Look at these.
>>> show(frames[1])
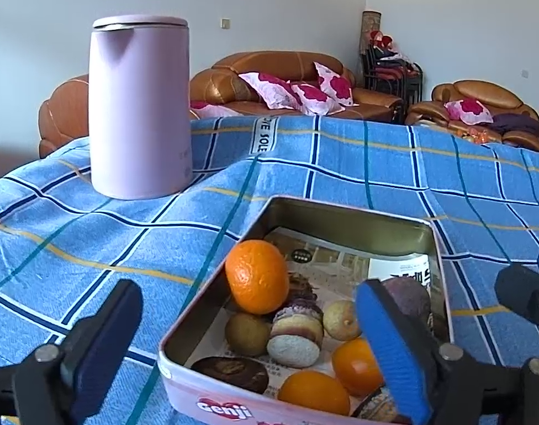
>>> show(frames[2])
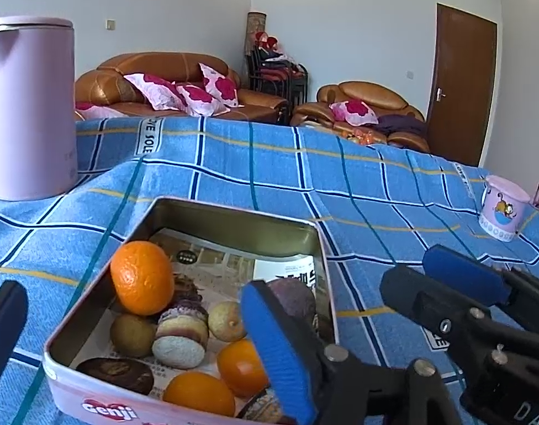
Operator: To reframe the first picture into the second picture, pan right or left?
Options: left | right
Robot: right
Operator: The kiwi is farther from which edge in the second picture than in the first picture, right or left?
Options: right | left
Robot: right
